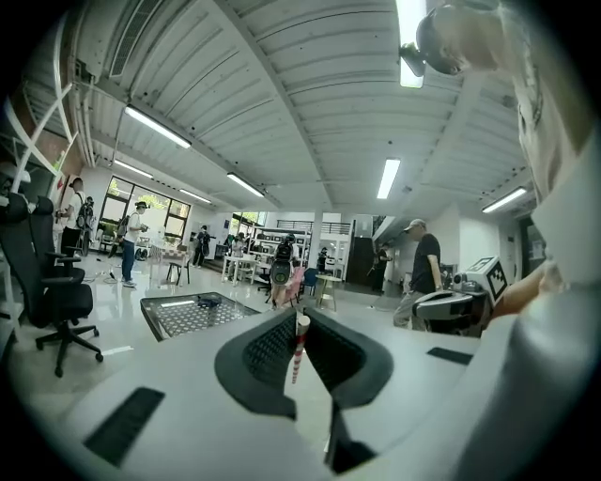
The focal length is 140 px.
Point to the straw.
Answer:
[298, 349]

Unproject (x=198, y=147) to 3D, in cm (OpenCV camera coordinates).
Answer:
(-191.8, -174.5, 207.2)

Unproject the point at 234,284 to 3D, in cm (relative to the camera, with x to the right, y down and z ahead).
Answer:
(-179.6, 122.6, 359.8)

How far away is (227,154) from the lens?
249.9 cm

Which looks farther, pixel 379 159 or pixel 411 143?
pixel 379 159

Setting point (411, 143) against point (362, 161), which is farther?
point (362, 161)

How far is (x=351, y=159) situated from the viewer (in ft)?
7.488

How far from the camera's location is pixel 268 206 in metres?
4.944

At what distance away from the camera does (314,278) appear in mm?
3649

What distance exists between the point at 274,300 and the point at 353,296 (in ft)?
8.457

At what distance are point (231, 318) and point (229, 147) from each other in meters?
2.902

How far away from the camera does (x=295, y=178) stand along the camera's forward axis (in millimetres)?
3252

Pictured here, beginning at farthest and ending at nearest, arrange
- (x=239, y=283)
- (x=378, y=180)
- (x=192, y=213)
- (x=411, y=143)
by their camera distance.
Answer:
(x=192, y=213) > (x=239, y=283) > (x=378, y=180) > (x=411, y=143)

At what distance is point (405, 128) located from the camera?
1.348 metres

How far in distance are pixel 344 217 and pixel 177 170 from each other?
229.53 inches

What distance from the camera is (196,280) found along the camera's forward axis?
332.6 centimetres

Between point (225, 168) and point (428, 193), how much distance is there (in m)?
4.671

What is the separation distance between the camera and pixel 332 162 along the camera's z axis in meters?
2.459
